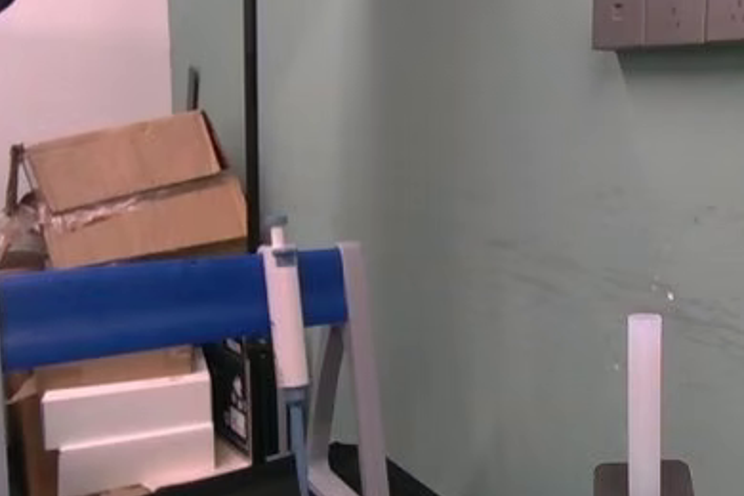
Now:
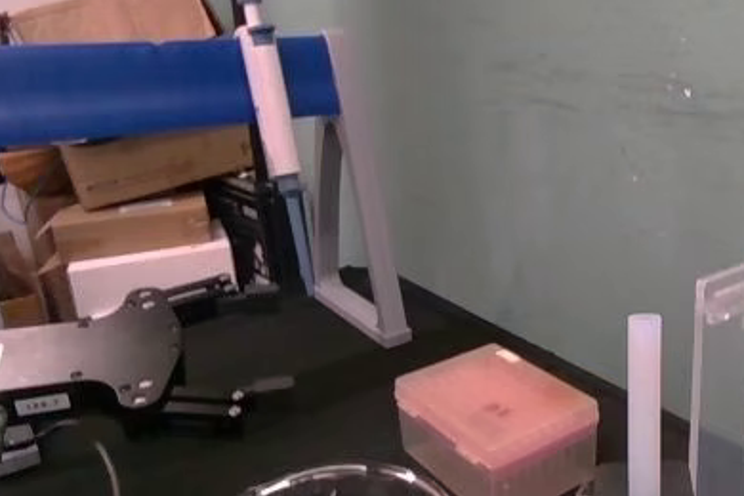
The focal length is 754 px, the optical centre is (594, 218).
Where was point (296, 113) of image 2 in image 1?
[307, 324]
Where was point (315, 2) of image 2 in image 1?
[323, 151]
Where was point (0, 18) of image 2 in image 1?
[16, 149]
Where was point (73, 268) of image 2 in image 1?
[48, 397]
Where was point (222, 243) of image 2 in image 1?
[202, 375]
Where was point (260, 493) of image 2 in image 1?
out of view
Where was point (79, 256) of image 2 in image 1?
[55, 385]
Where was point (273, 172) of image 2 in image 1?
[282, 383]
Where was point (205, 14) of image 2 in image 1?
[213, 152]
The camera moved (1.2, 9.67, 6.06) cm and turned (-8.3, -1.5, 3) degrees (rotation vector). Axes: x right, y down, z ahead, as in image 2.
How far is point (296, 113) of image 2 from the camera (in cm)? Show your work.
In image 1: (307, 324)
Lens distortion: small
Without the rotation = (307, 324) rotated by (8.3, 1.5, -3) degrees = (335, 228)
Disparity in y = 228 - 113 = 115 px
Pixels from centre = 228 - 218 = 10 px
Depth = (focal length · move down - pixels from centre · move ahead) / disparity = (754 · 9.67 - 10 · 6.06) / 115 = (7291.18 - 60.6) / 115 = 7230.58 / 115 = 62.9 cm
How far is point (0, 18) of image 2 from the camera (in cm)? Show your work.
In image 1: (16, 149)
Lens distortion: too large to triangulate
Depth ≈ 147.3 cm
